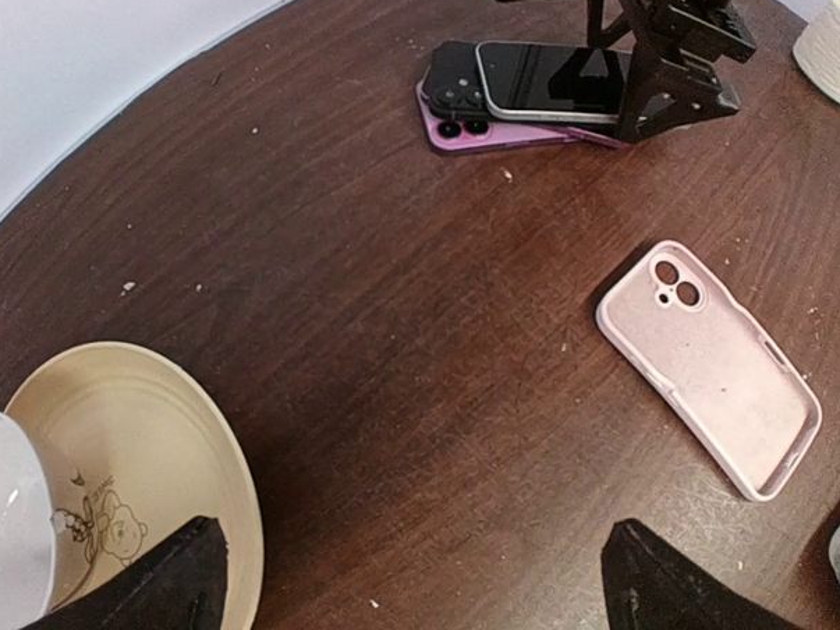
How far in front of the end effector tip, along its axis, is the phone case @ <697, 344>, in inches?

5.5 in.

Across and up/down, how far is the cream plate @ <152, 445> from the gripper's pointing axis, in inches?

5.6 in to the left; 2.8 in down.

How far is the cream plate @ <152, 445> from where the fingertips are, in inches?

7.5 in.

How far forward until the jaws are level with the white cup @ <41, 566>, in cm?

3.9 cm.

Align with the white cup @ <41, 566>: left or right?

Left.

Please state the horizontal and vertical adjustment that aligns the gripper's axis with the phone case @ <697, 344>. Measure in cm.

15.8 cm to the right; 2.6 cm down.

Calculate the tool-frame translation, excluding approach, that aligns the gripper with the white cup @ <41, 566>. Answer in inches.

8.3 in to the left; 4.7 in down.

